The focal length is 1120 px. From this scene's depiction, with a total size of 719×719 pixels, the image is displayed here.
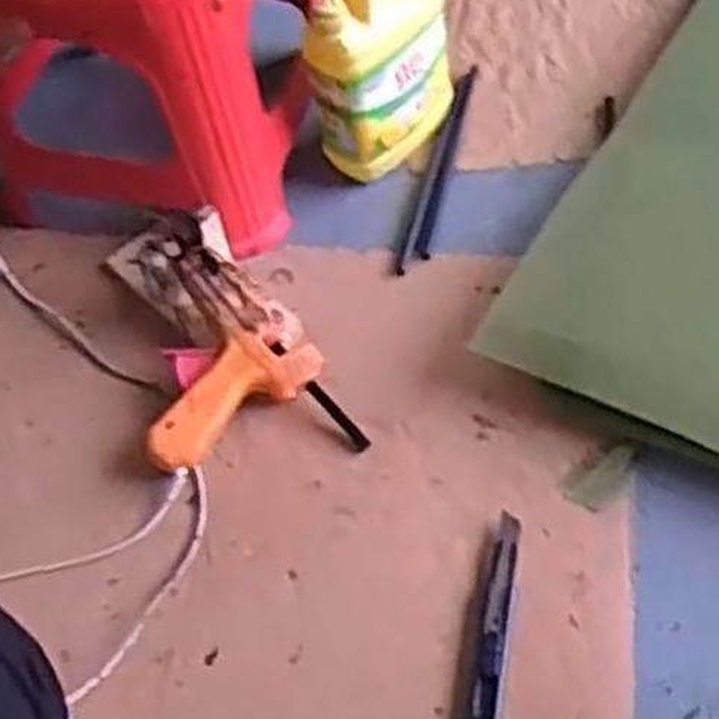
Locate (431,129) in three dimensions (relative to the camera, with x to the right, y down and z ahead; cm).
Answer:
(7.6, -23.9, 115.6)

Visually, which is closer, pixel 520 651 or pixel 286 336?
pixel 520 651

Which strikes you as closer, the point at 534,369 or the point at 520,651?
the point at 520,651

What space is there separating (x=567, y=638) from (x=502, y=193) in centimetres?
47.6

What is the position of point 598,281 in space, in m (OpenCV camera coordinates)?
(0.210, -0.068, 0.965)

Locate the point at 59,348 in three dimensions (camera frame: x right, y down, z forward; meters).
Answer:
(-0.270, -0.011, 1.051)

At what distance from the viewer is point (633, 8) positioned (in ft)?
4.084

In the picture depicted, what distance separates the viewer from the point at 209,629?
0.872 metres

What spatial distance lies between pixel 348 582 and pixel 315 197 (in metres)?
0.417

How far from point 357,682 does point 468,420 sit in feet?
0.772

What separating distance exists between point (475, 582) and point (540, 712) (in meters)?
0.110

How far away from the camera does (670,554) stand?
86.9 centimetres

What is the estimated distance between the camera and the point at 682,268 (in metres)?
0.951

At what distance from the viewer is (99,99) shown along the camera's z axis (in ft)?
4.332

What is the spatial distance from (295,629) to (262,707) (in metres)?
0.062

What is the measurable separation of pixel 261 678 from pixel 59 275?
0.459 m

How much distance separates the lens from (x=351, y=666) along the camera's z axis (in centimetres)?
84.8

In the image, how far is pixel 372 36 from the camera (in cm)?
101.1

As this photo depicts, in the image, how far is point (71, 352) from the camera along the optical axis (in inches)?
41.14

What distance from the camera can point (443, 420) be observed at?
37.42 inches
